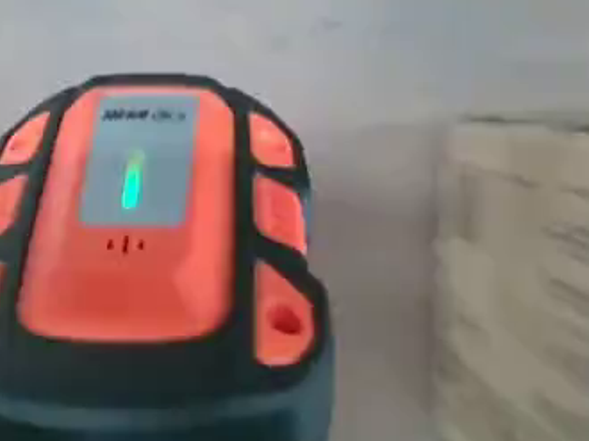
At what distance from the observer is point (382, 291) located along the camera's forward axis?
0.446 m

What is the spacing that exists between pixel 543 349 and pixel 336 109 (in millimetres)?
180

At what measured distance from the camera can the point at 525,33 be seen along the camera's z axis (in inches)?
16.83

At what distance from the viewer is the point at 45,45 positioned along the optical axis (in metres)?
0.394

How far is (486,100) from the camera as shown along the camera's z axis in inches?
17.01

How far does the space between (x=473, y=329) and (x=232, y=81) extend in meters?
0.196

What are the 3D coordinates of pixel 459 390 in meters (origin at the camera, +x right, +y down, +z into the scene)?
(0.094, 0.099, 0.424)

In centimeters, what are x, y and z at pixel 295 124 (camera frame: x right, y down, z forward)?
(-0.1, -5.8, 42.0)

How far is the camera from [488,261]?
1.230ft

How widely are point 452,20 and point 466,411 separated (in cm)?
22.6

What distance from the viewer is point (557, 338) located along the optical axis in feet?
1.000

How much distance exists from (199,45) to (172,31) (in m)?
0.018

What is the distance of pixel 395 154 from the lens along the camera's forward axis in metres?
0.431

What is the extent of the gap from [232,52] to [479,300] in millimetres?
197

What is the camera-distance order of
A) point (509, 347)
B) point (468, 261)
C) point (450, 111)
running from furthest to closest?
point (450, 111)
point (468, 261)
point (509, 347)

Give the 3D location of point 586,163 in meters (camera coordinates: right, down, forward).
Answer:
(0.109, -0.022, 0.279)

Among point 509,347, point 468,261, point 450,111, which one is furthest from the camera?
point 450,111

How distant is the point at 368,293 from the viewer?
17.53 inches

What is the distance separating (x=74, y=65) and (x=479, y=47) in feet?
0.792

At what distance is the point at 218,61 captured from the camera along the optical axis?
1.338 feet

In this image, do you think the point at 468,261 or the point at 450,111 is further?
the point at 450,111
